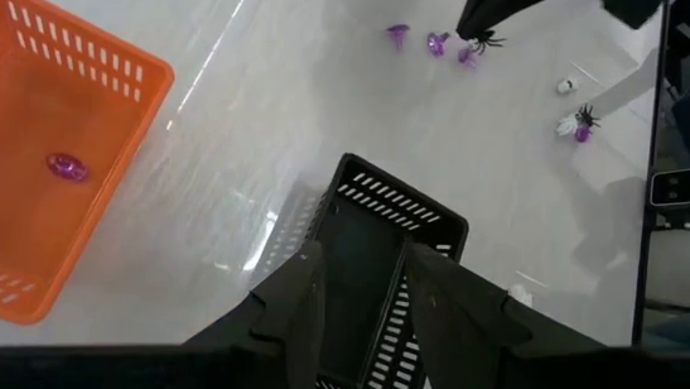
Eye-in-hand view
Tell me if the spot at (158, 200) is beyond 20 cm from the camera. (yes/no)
Yes.

